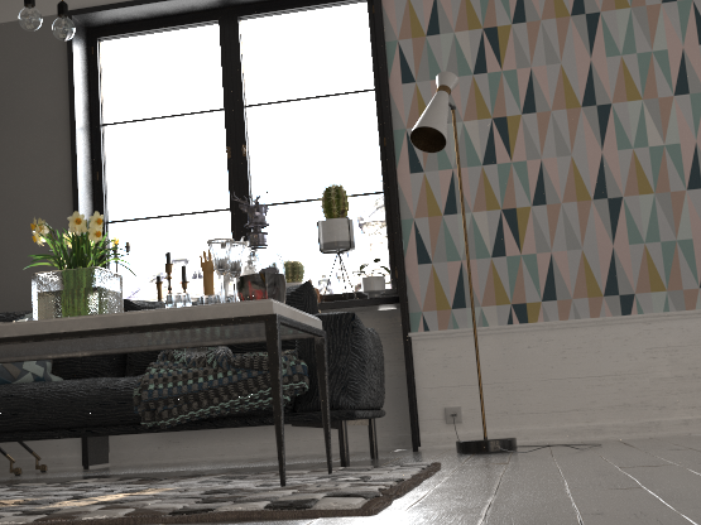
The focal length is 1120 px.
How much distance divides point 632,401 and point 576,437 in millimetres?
320

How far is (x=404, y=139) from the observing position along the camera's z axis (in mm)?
5973

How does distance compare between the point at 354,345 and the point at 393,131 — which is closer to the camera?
the point at 354,345

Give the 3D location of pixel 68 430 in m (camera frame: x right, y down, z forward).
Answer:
(-1.10, 0.66, 4.30)

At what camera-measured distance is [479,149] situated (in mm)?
5906

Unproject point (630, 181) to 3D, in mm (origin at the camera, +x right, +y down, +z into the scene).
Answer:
(1405, -413, 5766)

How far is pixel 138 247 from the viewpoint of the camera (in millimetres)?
38727

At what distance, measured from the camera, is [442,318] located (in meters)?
5.83

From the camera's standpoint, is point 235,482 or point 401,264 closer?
point 235,482

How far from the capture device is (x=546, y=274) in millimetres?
5771

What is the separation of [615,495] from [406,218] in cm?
369

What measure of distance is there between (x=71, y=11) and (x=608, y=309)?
341 cm

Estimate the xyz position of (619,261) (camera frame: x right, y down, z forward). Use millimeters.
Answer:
(1336, -6, 5725)

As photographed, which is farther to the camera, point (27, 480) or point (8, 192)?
point (8, 192)

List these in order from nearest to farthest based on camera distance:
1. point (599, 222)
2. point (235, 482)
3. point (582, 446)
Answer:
1. point (235, 482)
2. point (582, 446)
3. point (599, 222)

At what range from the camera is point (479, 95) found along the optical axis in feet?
19.5

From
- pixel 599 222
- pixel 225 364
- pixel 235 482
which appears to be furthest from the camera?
pixel 599 222

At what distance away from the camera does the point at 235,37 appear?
21.0 ft

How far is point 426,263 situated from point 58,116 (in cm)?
228

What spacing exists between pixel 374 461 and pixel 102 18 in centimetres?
325

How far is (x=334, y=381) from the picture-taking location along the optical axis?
4.20 m

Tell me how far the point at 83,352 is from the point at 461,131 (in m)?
2.85

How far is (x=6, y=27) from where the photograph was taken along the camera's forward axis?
6428mm
